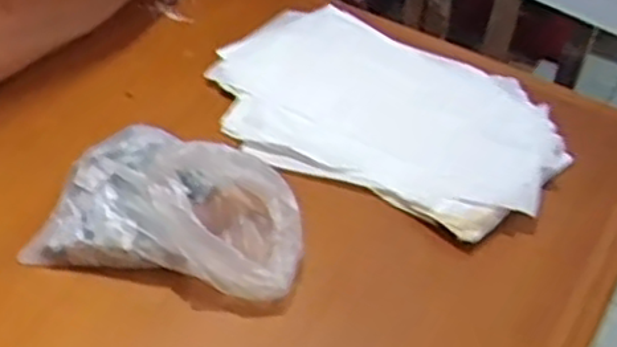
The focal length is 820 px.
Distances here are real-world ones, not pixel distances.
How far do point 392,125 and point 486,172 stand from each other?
133 millimetres

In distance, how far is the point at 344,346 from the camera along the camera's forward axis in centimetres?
80.4

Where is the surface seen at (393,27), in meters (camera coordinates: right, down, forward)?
(0.121, -0.208, 1.173)

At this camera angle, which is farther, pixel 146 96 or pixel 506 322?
pixel 146 96

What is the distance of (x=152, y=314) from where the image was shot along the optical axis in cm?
80.5

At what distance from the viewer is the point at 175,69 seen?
43.56 inches

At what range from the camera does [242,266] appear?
79.3cm

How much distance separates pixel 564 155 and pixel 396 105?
217 mm

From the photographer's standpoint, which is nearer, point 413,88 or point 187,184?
point 187,184

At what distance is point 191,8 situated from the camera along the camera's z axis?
1.196 metres

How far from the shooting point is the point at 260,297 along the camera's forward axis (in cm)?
81.1

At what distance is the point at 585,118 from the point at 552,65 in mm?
1084

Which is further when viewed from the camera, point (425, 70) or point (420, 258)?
point (425, 70)

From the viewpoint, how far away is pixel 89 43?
1.109m

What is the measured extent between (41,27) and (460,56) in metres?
0.557

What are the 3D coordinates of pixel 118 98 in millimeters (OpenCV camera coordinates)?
(-248, -98, 1071)

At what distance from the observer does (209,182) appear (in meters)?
0.894

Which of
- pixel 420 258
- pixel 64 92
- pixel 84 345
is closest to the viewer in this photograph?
pixel 84 345

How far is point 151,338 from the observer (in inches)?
31.04

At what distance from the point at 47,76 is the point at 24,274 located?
0.340m

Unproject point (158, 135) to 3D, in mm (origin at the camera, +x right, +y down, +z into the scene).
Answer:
(-163, -41, 891)

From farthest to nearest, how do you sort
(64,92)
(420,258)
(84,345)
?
(64,92)
(420,258)
(84,345)

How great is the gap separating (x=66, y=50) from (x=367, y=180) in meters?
0.458
